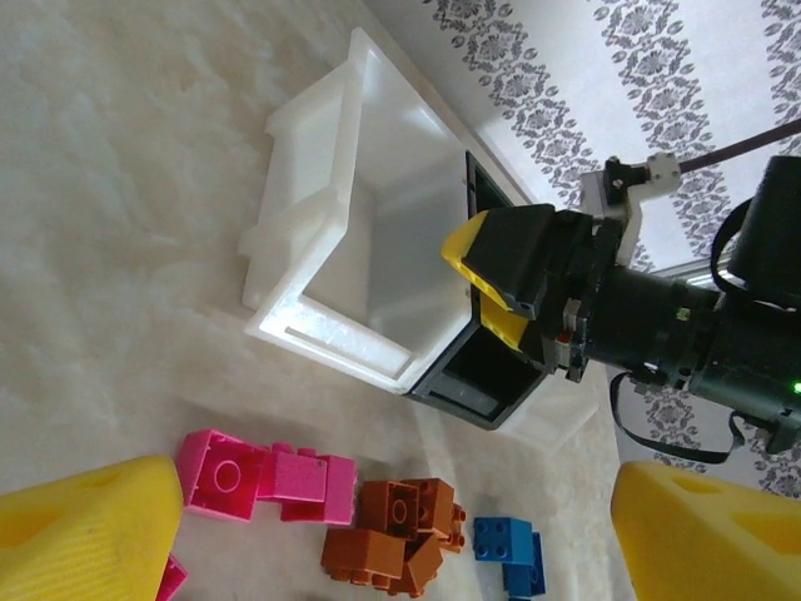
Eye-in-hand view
[request] Suppose a depth sensor's output is colored so far things are bright and near things are dark. Which of the blue lego at (502,539) or the pink brick at (218,466) shows up darker?
1: the pink brick
2: the blue lego
[reply] 1
[request] With equal real widths, which would appear narrower in the image: the blue lego at (502,539) or the pink brick at (218,466)?
1: the pink brick
2: the blue lego
[reply] 2
[request] Should a stitched panorama frame go on the right or left edge to reveal more space on the side of the gripper opposite the pink brick at (218,466)?
1: left
2: right
[reply] 2
[request] If the robot grabbed at the view's centre and missed the pink brick at (218,466), which way should the next attempt move, left or right?
1: right
2: left
[reply] 2
